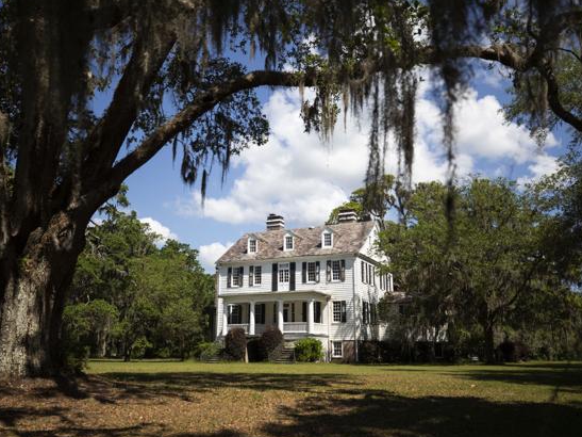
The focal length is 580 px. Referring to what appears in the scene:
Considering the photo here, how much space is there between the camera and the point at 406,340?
1175 inches

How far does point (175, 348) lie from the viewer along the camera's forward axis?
3819cm

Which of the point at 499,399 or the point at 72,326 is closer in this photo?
the point at 499,399

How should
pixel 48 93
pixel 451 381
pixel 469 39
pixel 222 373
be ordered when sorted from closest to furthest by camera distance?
pixel 469 39 → pixel 48 93 → pixel 451 381 → pixel 222 373

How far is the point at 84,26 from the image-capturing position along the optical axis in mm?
4891

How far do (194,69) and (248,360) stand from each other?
22.5 m

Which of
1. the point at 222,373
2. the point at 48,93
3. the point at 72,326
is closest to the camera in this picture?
the point at 48,93

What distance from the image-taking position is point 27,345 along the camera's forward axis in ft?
27.5

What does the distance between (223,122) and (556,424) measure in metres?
7.94

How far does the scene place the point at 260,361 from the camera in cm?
2963

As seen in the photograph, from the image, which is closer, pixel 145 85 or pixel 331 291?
pixel 145 85

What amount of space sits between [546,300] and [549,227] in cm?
1485

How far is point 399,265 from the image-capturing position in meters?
27.6

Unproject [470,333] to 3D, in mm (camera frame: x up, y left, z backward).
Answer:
(-5613, -8833, -28544)

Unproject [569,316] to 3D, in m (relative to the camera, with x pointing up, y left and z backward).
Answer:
(-4.31, -12.35, -25.74)

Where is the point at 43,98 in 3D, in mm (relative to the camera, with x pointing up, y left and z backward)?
(1050, 2173, -5033)

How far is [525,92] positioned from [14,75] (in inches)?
248

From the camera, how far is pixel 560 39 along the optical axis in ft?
17.2

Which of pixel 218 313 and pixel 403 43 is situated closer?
pixel 403 43

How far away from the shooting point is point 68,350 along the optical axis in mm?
12111

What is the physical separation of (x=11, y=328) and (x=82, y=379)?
6.41ft

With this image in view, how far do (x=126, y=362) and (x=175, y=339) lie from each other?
8726 mm

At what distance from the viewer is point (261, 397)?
30.6 feet
